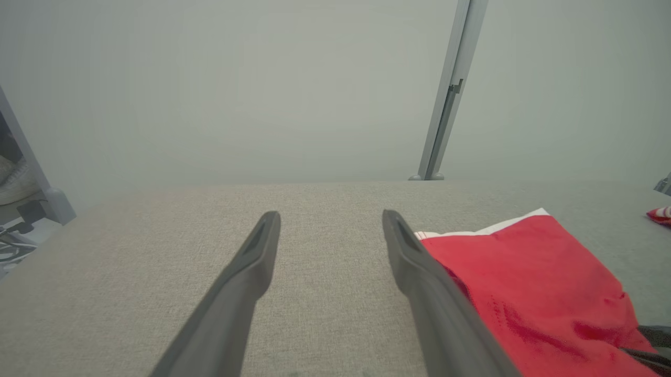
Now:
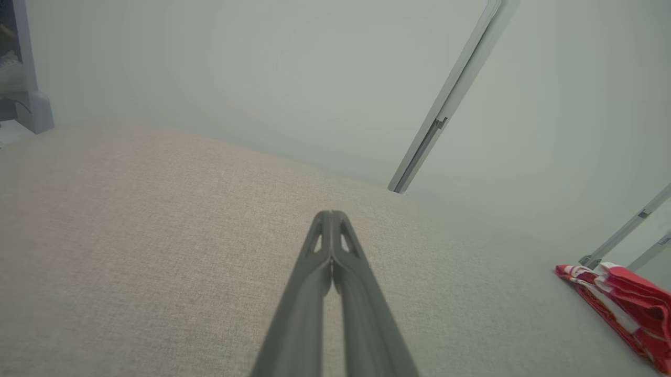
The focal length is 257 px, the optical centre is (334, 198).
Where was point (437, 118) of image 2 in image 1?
[451, 83]
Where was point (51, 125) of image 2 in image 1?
[73, 215]
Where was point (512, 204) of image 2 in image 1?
[562, 151]
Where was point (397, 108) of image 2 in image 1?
[404, 88]
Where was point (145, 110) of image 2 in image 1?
[153, 174]
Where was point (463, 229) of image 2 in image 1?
[528, 202]
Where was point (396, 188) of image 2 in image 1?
[427, 175]
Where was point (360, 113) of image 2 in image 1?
[366, 107]
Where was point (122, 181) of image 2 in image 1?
[132, 273]
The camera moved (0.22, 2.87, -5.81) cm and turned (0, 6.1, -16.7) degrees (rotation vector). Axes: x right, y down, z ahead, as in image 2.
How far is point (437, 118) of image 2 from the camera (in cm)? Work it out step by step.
Match in image 1: (451, 83)
Lens distortion: small
Without the rotation = (451, 83) rotated by (0, -6.1, 16.7) degrees = (446, 121)
Disparity in x = 446 - 437 = 9 px, too small to triangulate
Estimated depth: about 74.6 cm
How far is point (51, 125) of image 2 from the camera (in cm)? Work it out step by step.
Match in image 1: (73, 215)
Lens distortion: too large to triangulate
Estimated depth: about 64.1 cm
